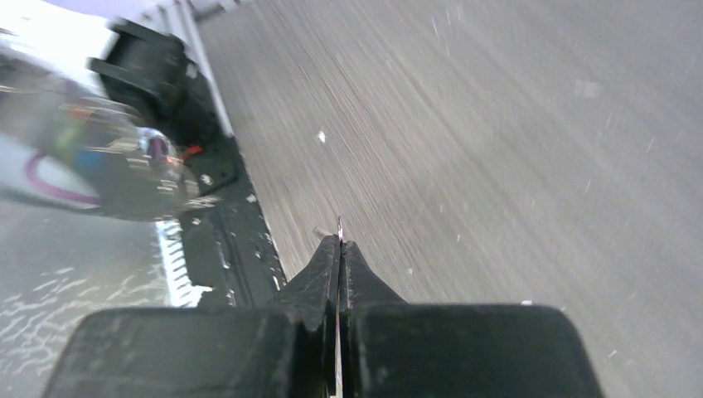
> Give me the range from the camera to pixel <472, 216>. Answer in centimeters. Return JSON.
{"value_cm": 35.1}
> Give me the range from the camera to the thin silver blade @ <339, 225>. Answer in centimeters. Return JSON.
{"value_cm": 37.8}
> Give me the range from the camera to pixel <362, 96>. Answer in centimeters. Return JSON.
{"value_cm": 44.0}
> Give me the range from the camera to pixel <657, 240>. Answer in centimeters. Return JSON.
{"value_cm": 30.6}
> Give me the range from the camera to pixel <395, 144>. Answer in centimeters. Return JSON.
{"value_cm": 40.3}
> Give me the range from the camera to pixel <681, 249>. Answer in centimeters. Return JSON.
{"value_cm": 29.9}
